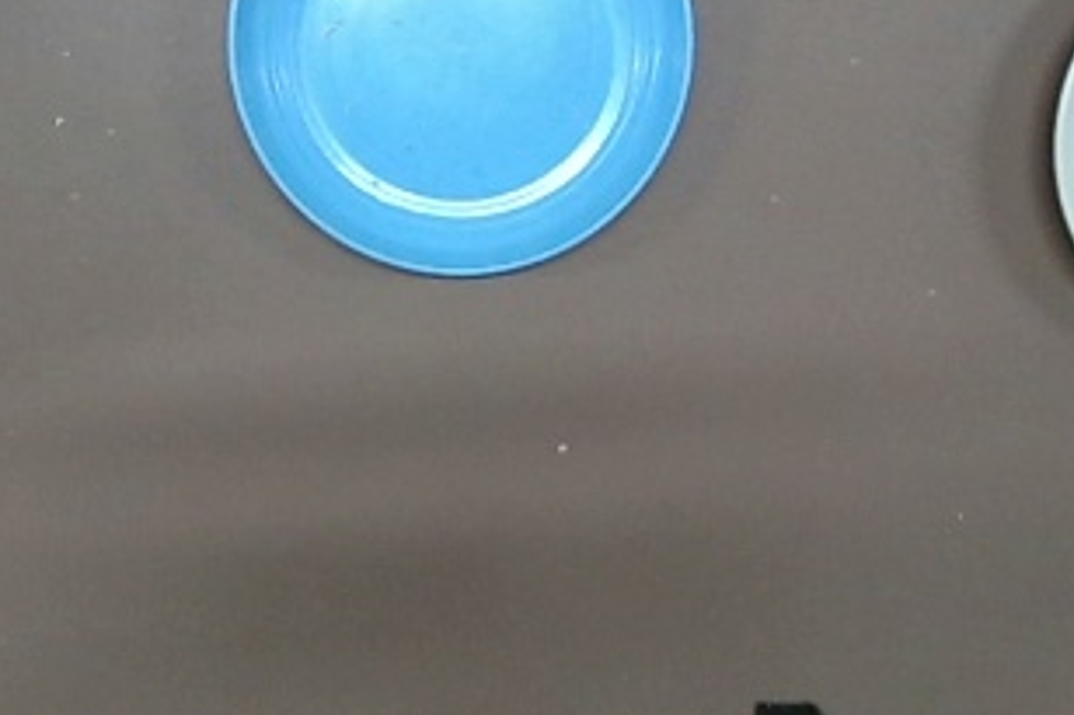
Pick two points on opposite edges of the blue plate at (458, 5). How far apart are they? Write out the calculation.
Actual size ≈ 19.9 cm
Edge pixels: (231, 41), (692, 41)
Size in pixels = 692 - 231 = 461 px
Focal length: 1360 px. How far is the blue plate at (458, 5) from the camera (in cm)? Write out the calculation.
Depth = focal length · actual size / size in pixels = 1360 · 19.9 / 461 = 58.7 cm
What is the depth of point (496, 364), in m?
0.620
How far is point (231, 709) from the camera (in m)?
0.633
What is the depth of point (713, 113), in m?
0.611
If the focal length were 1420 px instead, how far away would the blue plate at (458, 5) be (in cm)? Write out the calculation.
Depth = focal length · actual size / size in pixels = 1420 · 19.9 / 461 = 61.3 cm
